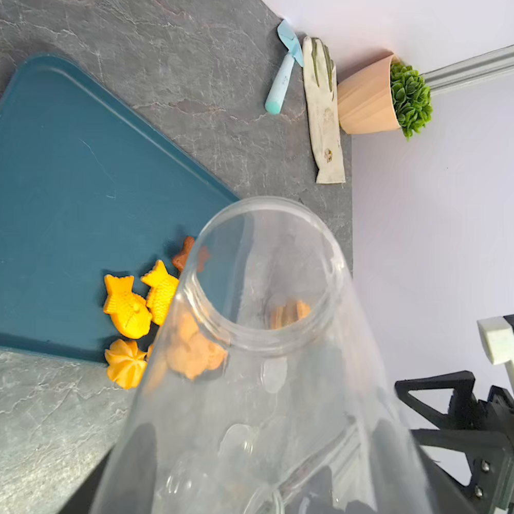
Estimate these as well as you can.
Q: Which side border of the image, right or left, has less space between it and the cookies?
[A] right
[B] left
A: B
Q: Taking x to grow rightward, would the offset dx = x_object - x_centre for the blue tray at x=35, y=197 be negative or positive?
[A] positive
[B] negative
A: B
Q: Seen through the back of a slide of this image, which side holds the blue tray at x=35, y=197, left or right?
[A] right
[B] left
A: A
Q: Is a leftward sweep from the image centre the one that risks meeting the cookies?
[A] yes
[B] no
A: A
